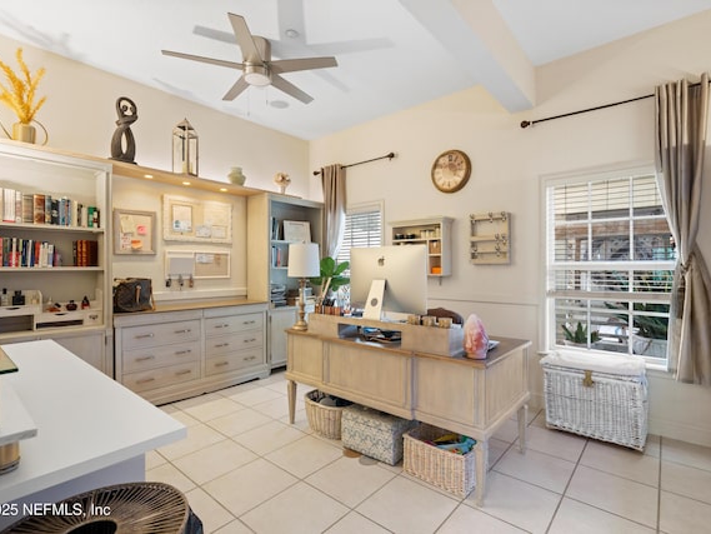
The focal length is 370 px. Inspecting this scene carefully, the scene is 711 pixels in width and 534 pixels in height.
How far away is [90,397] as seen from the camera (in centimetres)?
129

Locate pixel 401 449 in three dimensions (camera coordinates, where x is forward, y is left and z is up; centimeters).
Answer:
(250, -32, -124)

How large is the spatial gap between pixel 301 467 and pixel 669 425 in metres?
2.76

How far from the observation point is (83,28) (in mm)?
3018

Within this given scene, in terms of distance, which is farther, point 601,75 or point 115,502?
point 601,75

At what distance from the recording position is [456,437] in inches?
93.2

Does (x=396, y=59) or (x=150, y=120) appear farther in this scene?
(x=150, y=120)

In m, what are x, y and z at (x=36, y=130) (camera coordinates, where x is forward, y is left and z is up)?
(3.29, 2.71, 1.16)

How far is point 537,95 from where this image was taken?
3.32 metres

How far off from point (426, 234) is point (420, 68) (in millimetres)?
1620

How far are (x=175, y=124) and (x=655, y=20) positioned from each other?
4493 millimetres

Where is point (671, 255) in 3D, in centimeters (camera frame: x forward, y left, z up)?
(276, -246, 9)

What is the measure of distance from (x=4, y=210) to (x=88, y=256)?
628 mm

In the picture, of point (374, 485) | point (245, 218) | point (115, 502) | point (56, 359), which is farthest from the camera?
point (245, 218)

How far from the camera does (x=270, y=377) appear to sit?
14.6 ft

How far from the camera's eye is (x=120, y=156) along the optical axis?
11.5ft

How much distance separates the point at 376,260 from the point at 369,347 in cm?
59

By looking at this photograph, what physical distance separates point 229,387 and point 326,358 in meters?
1.87

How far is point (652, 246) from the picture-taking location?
2.84m

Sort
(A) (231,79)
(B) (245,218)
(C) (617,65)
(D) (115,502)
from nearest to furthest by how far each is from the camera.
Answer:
(D) (115,502)
(C) (617,65)
(A) (231,79)
(B) (245,218)

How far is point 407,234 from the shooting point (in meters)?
4.21

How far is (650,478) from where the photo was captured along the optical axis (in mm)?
2226

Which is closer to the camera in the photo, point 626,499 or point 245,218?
point 626,499
